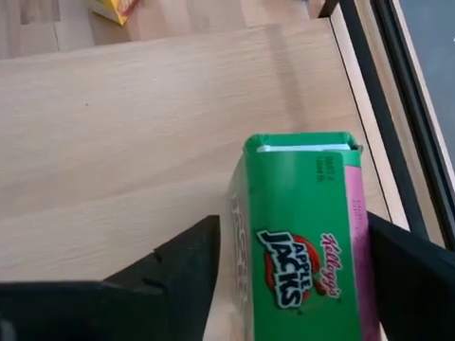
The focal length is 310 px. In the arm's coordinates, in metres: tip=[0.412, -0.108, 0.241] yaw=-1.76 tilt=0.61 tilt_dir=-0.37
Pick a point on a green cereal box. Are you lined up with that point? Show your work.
Green cereal box: at (304, 280)
Spot straight below the gripper: (290, 223)
Offset right in the picture: about -0.003 m
Offset up in the picture: about -0.017 m
Picture right, in the arm's axes = (cos(yaw), sin(yaw)) = (cos(-1.76), sin(-1.76)) = (-0.188, -0.982)
Picture up, in the arm's axes = (-sin(yaw), cos(yaw)) = (0.982, -0.188)
Move = offset right * picture right + offset up * picture up = -0.003 * (-0.188, -0.982) + (-0.017) * (0.982, -0.188) = (-0.016, 0.006) m
Goal = tip + move = (0.412, -0.108) + (-0.016, 0.006) = (0.396, -0.102) m
Length of the move = sqrt((-0.016)^2 + 0.006^2) = 0.017 m
Lined up (within 0.02 m)? 0.017 < 0.02, so yes
